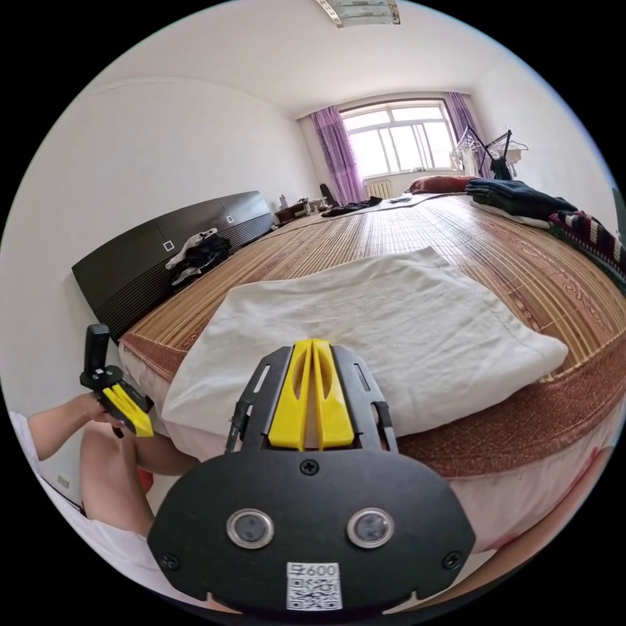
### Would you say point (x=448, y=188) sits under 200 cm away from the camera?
Yep.

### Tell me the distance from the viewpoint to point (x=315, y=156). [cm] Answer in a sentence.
The image puts point (x=315, y=156) at a depth of 369.4 cm.

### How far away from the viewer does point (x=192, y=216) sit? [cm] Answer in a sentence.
The image puts point (x=192, y=216) at a depth of 149.6 cm.

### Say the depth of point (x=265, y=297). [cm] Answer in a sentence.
The camera depth at point (x=265, y=297) is 37.7 cm.

